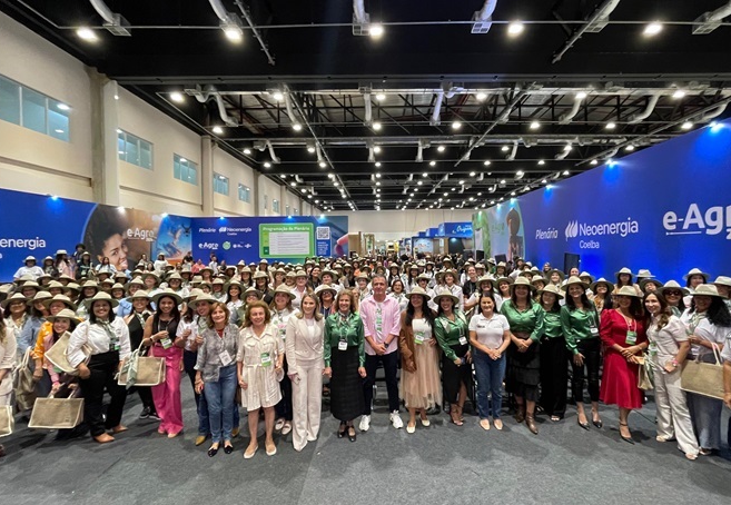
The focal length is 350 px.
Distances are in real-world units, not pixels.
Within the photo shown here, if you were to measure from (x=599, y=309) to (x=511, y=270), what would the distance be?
17.1ft

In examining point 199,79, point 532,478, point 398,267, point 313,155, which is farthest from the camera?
point 313,155

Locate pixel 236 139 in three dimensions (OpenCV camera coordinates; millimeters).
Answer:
(-4752, -4181, 13809)

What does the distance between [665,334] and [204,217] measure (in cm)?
1565

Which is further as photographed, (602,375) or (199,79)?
(199,79)

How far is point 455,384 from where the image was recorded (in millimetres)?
3965

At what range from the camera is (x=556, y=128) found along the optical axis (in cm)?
1371

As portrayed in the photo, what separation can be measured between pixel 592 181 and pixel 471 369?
664 centimetres

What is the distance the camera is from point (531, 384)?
3.78 m

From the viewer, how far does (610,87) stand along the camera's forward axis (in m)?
8.27

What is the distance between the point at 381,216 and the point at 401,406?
3462cm

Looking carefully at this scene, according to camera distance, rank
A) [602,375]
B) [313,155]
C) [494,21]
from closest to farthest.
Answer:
[602,375] → [494,21] → [313,155]

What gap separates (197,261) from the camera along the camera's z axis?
13710mm

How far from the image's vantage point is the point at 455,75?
7.36 m

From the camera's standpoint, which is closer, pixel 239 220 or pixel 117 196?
pixel 117 196

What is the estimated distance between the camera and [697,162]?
5224 millimetres

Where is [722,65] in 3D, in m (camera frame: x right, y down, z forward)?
(7.36, -3.84, 6.82)

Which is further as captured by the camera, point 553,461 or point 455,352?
point 455,352

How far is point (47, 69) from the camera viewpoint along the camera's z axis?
9.04 metres

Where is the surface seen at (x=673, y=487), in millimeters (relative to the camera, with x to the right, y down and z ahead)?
(2597, 1982, 2625)

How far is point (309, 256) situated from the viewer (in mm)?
14223

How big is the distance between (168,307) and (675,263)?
24.5ft

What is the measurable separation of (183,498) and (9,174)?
8882 millimetres
